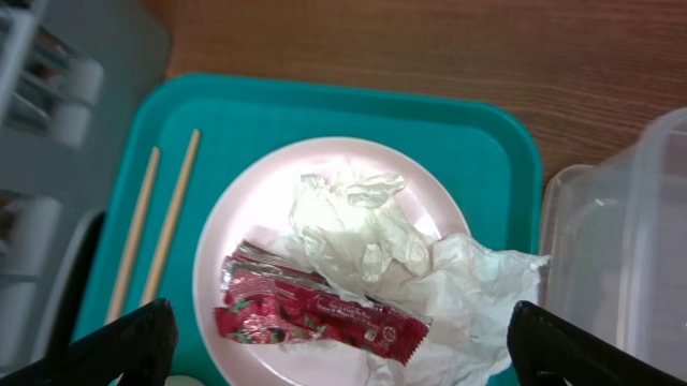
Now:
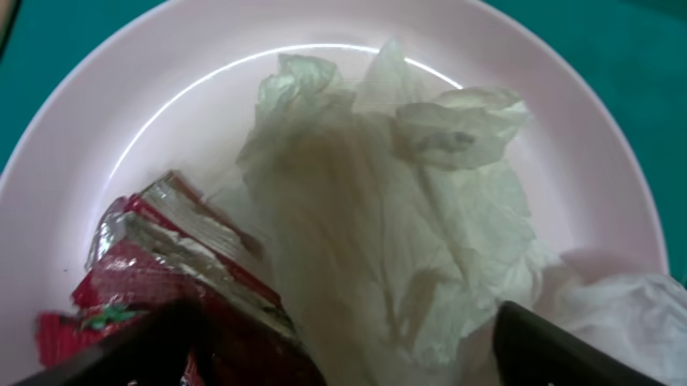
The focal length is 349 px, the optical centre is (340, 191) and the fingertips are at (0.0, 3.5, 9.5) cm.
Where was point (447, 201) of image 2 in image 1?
[372, 220]
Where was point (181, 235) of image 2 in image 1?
[258, 263]
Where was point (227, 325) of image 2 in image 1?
[287, 287]
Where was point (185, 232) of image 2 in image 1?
[258, 261]
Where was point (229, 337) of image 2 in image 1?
[289, 292]
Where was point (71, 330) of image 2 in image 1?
[226, 313]
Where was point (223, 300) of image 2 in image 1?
[282, 279]
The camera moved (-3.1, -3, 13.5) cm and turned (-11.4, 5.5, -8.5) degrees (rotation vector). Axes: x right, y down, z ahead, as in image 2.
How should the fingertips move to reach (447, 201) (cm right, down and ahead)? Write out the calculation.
Match in image 1: (372, 220)
Lens distortion: small
With the camera's turn undone = (372, 220) rotated by (11.4, -5.5, 8.5) degrees = (339, 152)
Parallax in x = 339 - 447 = -108 px
Pixels from centre = 339 - 340 = -1 px
Depth = (focal length * move right - pixels from centre * move ahead) / parallax = (349 * (-3.1) - (-1) * 13.5) / (-108) = (-1081.9 - (-13.5)) / (-108) = -1068.4 / (-108) = 9.9 cm
Right of the camera = (x - centre x) * depth / focal length = (447 - 340) * 9.9 / 349 = 3.0 cm
Down from the camera = (y - centre y) * depth / focal length = (201 - 191) * 9.9 / 349 = 0.3 cm
From the fingertips = (right, down, depth) - fingertips = (3.0, 0.3, 9.9) - (0.0, 3.5, 9.5) = (3.0, -3.2, 0.4) cm
Is that point where the fingertips would close? no
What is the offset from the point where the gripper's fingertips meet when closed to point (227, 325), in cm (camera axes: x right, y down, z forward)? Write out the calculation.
Match in image 1: (287, 287)
Lens distortion: small
With the camera's turn undone = (287, 287) rotated by (11.4, -5.5, 8.5) degrees = (246, 206)
Parallax in y = 206 - 325 = -119 px
Pixels from centre = 206 - 191 = 15 px
Depth = (focal length * move down - pixels from centre * move ahead) / parallax = (349 * (-3) - 15 * 13.5) / (-119) = (-1047 - 202.5) / (-119) = -1249.5 / (-119) = 10.5 cm
Right of the camera = (x - centre x) * depth / focal length = (227 - 340) * 10.5 / 349 = -3.4 cm
Down from the camera = (y - centre y) * depth / focal length = (325 - 191) * 10.5 / 349 = 4.0 cm
From the fingertips = (right, down, depth) - fingertips = (-3.4, 4.0, 10.5) - (0.0, 3.5, 9.5) = (-3.4, 0.5, 1.0) cm
Is that point where the fingertips would close? maybe
